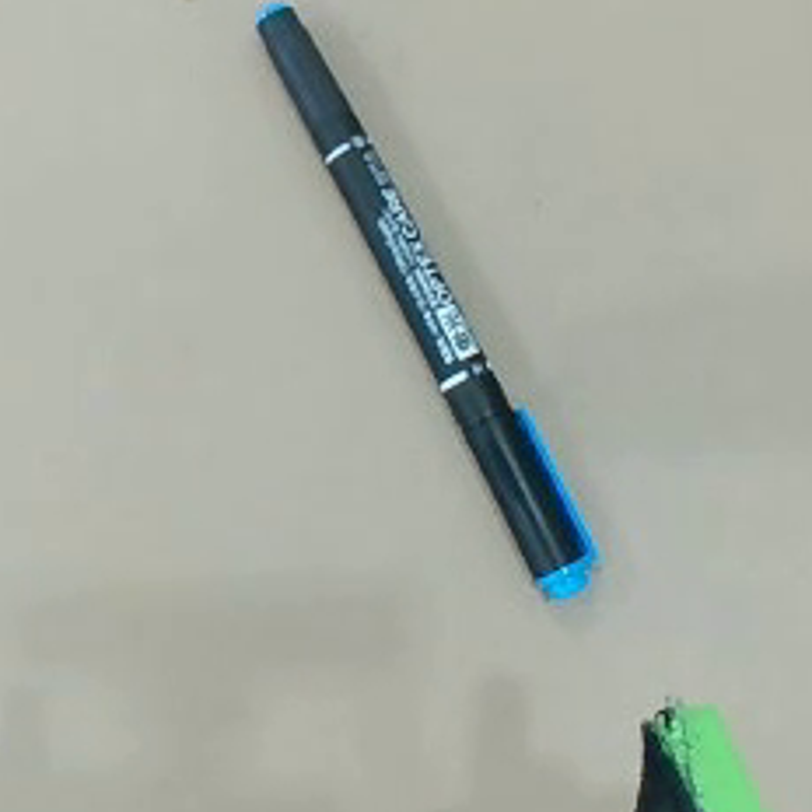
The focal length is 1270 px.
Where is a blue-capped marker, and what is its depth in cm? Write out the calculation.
Pixel: (509, 449)
Endpoints: (284, 6), (579, 590)
Size in the image = √((579 - 284)² + (590 - 6)²) = 654 px
True size ≈ 13.1 cm
Depth = focal length · true size / size in the image = 1270 · 13.1 / 654 = 25.4 cm
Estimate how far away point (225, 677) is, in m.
0.248
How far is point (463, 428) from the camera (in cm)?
24.0
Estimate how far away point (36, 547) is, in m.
0.256
